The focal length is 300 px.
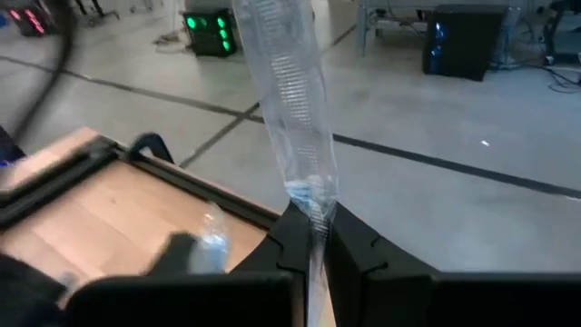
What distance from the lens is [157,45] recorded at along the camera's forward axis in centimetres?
398.1

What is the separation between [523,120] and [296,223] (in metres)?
2.31

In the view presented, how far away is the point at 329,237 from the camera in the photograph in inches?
3.39

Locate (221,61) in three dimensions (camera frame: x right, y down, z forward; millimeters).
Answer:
(-742, -1100, 3249)

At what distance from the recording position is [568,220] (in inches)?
50.13

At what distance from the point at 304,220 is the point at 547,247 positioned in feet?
5.13

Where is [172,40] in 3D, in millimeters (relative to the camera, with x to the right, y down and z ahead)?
(-1614, -1673, 4071)

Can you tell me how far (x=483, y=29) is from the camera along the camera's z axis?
2088 mm

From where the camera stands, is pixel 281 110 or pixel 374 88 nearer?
pixel 281 110

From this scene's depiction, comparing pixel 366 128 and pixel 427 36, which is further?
pixel 427 36

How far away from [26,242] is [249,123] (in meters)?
1.82

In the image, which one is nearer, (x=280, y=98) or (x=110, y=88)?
(x=280, y=98)

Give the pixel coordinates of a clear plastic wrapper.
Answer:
[290,91]

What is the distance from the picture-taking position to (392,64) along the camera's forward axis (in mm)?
2668

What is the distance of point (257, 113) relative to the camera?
229.4cm

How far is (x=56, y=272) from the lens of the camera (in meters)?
0.37

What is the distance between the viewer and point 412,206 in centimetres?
143.8

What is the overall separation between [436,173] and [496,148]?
0.43m
